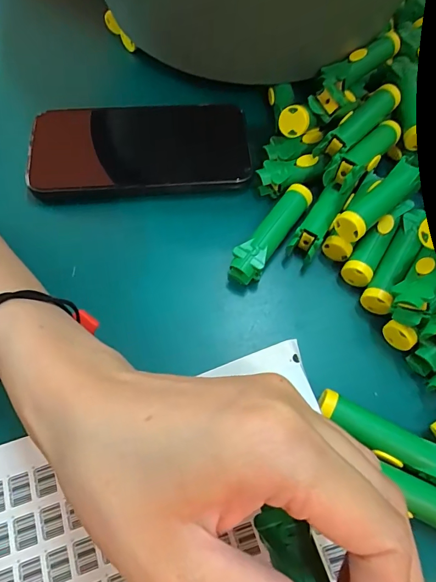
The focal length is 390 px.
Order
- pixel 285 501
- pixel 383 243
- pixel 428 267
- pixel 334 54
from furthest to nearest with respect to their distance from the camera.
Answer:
1. pixel 334 54
2. pixel 383 243
3. pixel 428 267
4. pixel 285 501

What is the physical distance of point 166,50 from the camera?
1.018 feet

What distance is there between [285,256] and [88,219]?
0.148 meters

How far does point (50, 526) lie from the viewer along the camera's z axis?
0.652 ft

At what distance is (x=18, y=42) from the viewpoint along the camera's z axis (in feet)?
1.286

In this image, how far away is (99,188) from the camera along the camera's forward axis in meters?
0.275

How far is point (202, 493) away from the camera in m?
0.108

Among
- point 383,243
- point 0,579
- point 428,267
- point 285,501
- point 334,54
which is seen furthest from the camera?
point 334,54

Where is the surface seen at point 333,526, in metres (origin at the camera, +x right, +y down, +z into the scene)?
(0.032, 0.065, 0.108)

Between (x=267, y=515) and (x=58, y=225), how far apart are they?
23.8 centimetres

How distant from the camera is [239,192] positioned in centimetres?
29.0

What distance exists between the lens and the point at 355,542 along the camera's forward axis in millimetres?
108

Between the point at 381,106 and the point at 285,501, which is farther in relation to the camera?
the point at 381,106

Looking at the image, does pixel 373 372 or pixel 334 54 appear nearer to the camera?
pixel 373 372

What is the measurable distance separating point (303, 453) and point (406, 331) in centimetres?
15.5

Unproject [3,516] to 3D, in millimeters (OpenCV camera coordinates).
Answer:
(-109, 115, 199)

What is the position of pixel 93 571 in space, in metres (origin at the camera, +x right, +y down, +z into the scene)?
(-0.061, 0.138, 0.192)

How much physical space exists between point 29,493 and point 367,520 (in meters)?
0.175

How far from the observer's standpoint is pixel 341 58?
0.998ft

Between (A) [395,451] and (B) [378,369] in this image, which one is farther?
(B) [378,369]

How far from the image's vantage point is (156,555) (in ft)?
0.354

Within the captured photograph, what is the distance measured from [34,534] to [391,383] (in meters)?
0.218

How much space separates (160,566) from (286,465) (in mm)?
45
